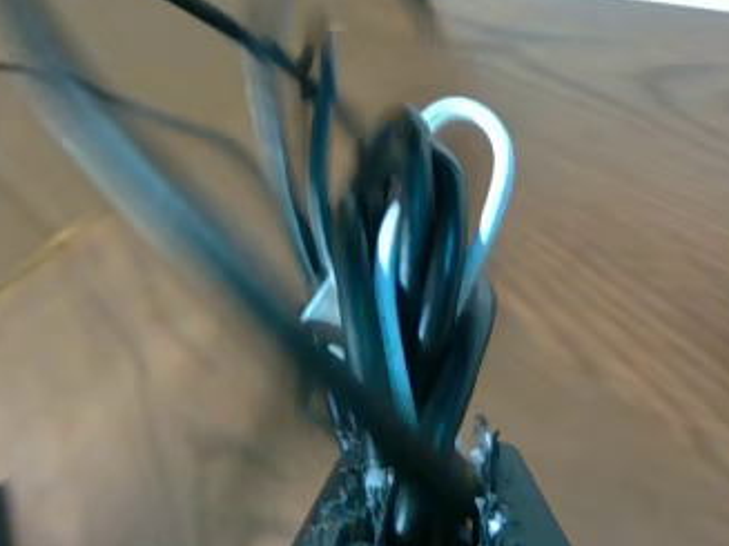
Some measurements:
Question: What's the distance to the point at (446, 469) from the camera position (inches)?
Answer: About 3.4 inches.

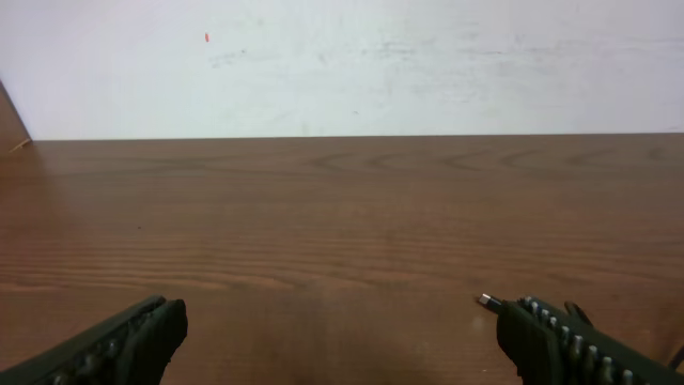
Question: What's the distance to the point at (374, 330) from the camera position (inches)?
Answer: About 11.1 inches.

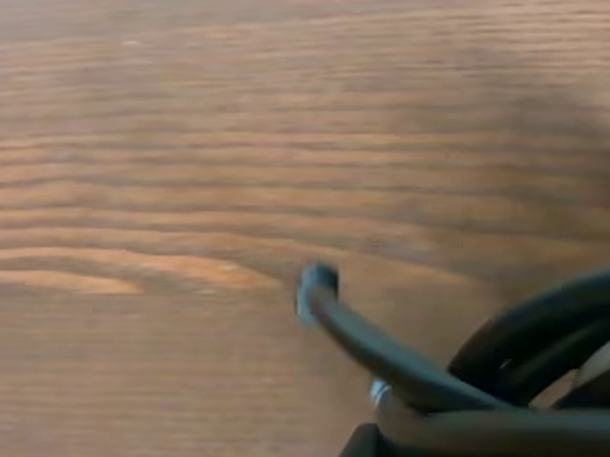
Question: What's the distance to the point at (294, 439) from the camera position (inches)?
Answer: About 9.7 inches.

